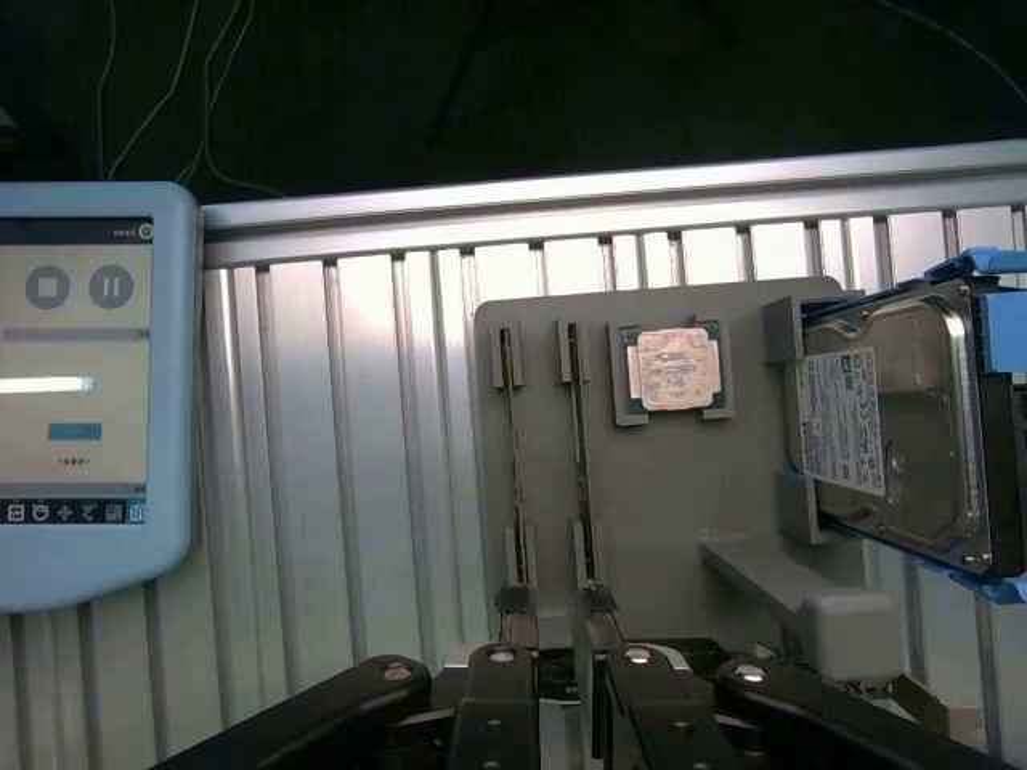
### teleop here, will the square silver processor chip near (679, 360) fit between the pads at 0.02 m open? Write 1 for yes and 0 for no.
0

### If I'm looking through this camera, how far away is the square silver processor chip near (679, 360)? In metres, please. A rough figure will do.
around 0.34 m

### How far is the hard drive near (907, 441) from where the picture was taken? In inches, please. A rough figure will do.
around 9 in

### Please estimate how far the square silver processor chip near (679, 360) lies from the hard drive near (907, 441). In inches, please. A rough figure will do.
around 5 in

